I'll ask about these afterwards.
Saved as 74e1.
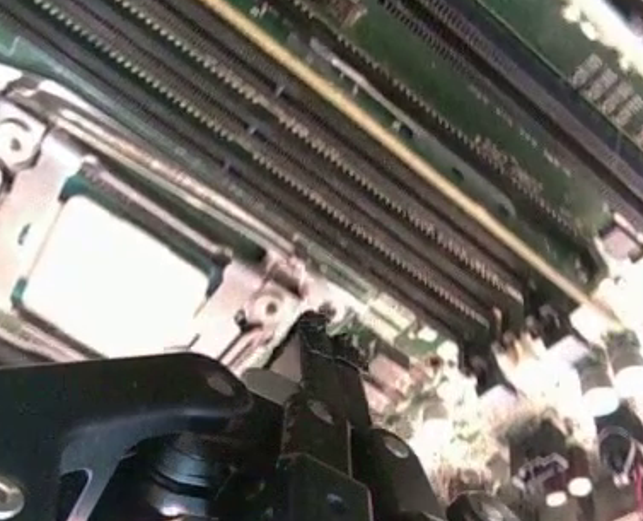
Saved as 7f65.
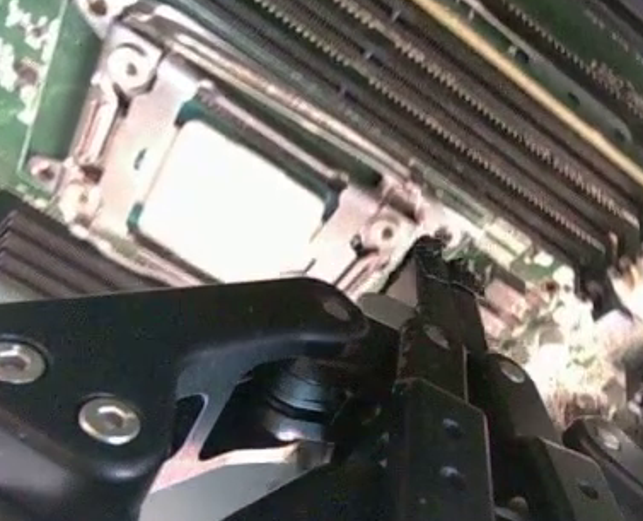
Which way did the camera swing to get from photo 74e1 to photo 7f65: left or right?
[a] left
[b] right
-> [a]
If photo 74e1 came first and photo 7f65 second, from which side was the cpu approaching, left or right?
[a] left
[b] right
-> [a]
